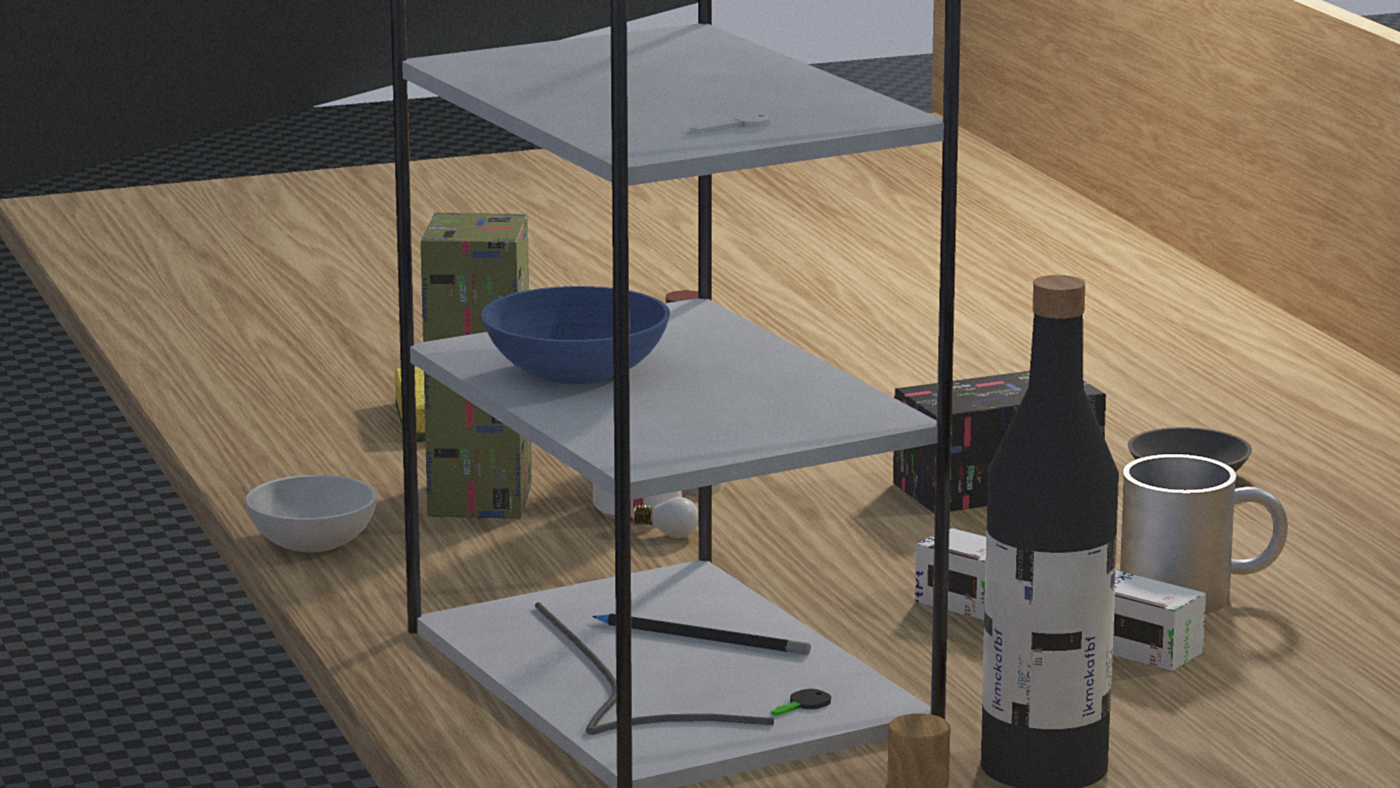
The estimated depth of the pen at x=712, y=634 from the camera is 237 centimeters.
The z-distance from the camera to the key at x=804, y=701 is 227 centimeters.
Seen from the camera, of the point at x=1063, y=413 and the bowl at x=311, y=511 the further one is the bowl at x=311, y=511.
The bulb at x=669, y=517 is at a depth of 256 centimeters.
